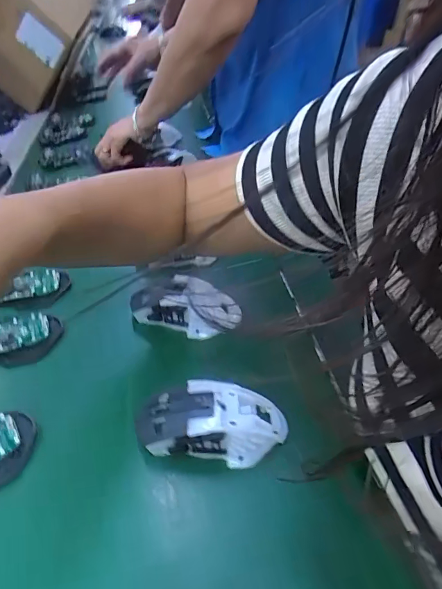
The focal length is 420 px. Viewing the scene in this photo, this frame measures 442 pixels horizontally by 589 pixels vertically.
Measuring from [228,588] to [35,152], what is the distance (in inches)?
34.23

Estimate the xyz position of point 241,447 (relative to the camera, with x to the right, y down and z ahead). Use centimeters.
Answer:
(1.4, 11.7, 30.4)

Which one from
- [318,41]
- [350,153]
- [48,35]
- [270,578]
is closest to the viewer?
[350,153]

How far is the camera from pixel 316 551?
0.290m

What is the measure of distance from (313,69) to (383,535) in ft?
1.999

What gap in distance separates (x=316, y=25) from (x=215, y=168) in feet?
1.109

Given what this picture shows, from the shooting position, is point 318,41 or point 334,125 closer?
point 334,125

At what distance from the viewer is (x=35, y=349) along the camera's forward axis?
1.320ft

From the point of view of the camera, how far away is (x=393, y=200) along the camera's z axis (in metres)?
0.244

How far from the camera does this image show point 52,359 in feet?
1.348

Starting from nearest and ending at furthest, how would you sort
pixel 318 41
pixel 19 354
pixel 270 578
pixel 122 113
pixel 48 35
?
1. pixel 270 578
2. pixel 19 354
3. pixel 318 41
4. pixel 48 35
5. pixel 122 113

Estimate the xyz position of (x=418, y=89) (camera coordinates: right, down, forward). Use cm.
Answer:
(9.5, -9.7, 23.0)

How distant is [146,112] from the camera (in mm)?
666

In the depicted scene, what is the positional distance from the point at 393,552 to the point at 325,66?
24.53 inches

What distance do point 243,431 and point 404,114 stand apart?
0.214 metres

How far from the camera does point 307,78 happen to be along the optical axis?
67.2 cm

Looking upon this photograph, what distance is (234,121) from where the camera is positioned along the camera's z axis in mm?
757

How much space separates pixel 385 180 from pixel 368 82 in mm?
54

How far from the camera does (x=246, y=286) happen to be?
494 mm

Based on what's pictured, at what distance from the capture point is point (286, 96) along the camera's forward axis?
694 mm

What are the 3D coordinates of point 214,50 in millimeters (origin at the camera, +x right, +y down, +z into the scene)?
(-12, -305, 585)

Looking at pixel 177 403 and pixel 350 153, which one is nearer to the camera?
pixel 350 153
